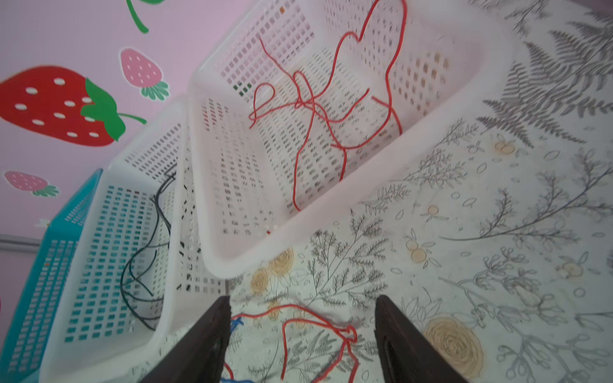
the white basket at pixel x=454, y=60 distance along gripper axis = 0.112 meters
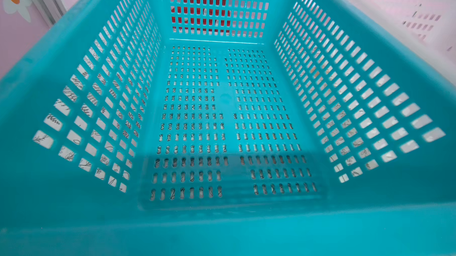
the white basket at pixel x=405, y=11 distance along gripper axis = 0.272 meters
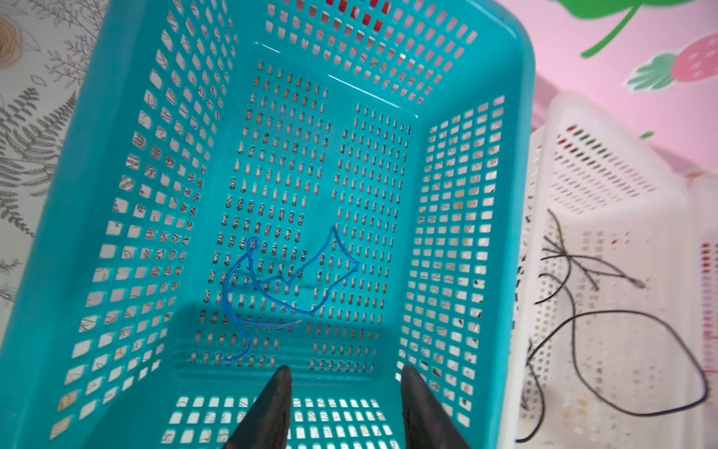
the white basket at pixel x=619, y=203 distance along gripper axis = 0.242 meters
